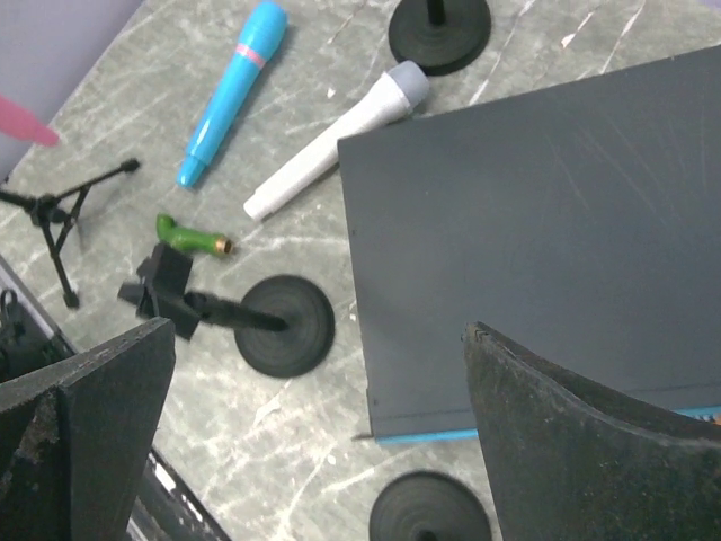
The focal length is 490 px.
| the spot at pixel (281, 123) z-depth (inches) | 22.4 |
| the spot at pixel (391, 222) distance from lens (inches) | 17.9 |
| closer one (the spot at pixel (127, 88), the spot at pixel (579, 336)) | spot at pixel (579, 336) |
